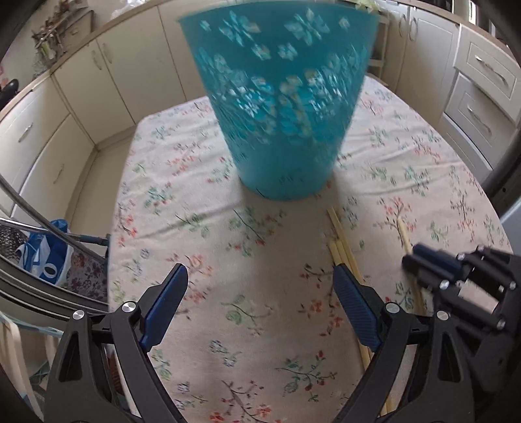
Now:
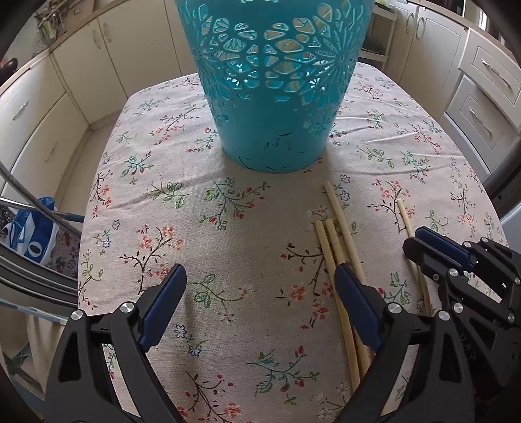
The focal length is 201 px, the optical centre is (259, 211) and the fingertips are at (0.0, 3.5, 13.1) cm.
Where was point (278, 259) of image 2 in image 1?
[298, 279]
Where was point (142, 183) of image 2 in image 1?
[166, 214]
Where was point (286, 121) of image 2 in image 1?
[299, 159]
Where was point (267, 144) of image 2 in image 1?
[282, 177]
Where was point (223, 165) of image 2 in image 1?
[242, 196]
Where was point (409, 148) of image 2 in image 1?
[410, 163]
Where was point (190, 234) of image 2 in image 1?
[219, 261]
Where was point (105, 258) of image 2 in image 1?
[136, 285]
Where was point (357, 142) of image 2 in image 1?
[362, 163]
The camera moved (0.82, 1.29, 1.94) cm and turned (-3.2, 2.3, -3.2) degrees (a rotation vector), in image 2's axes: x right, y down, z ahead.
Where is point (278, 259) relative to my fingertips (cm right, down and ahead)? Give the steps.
Same point in image 1: (298, 279)
Lens distortion: small
Corrected for the turn = (298, 279) rotated by (3.2, -2.3, 3.2) degrees = (286, 268)
Disparity in y = 268 - 259 = 9 px, too small to triangulate
Depth ~ 12.8 cm
Right of the camera = (x - centre x) * depth / focal length = (278 - 259) * 12.8 / 201 = 1.2 cm
Down from the camera = (y - centre y) * depth / focal length = (259 - 211) * 12.8 / 201 = 3.1 cm
From the fingertips = (right, down, depth) - fingertips = (1.2, 3.1, 12.8) - (0.0, 3.5, 13.1) = (1.2, -0.4, -0.3) cm
If I closed now, would that point be between the fingertips? yes
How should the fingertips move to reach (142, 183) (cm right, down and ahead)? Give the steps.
Same point in image 1: (166, 214)
Lens distortion: too large to triangulate
Depth ~ 16.2 cm
Right of the camera ~ -10.8 cm
Down from the camera ~ -2.6 cm
From the fingertips = (right, down, depth) - fingertips = (-10.8, -2.6, 16.2) - (0.0, 3.5, 13.1) = (-10.8, -6.1, 3.1) cm
If I closed now, would that point be between the fingertips? no
